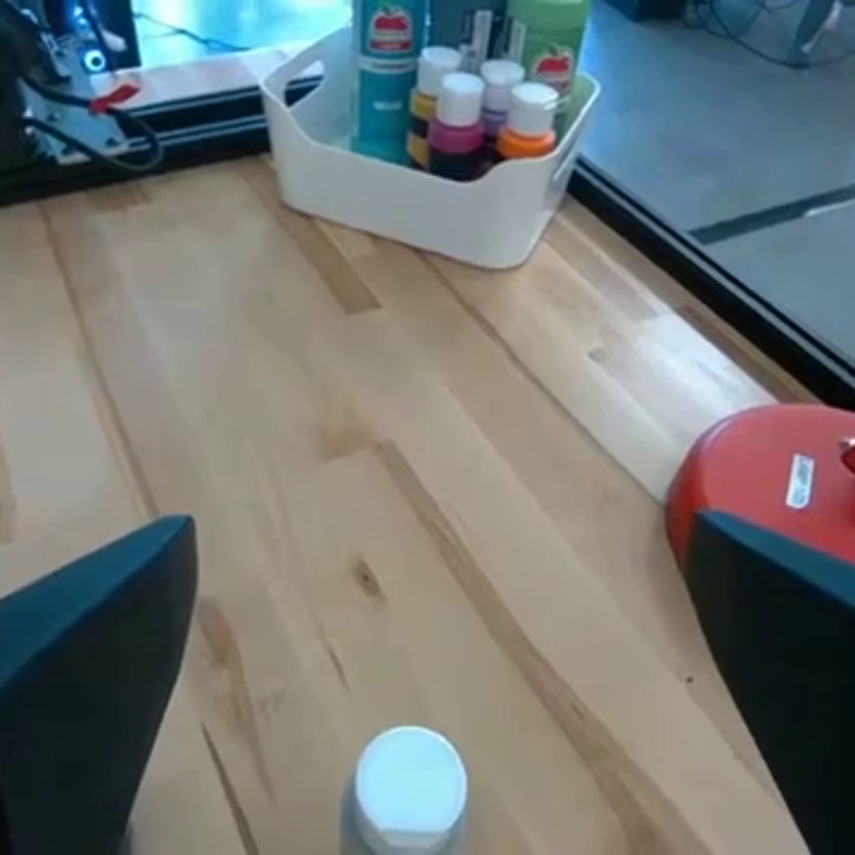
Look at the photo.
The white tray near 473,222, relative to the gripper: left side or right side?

Right.

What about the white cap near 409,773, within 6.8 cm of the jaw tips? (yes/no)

No.

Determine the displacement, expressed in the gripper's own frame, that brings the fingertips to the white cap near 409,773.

0.6 cm to the left, 8.8 cm down and 4.7 cm forward.

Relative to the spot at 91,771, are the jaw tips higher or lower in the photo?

Higher.

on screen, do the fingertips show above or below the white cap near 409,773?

Above.

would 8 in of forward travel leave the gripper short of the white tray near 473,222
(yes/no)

Yes.

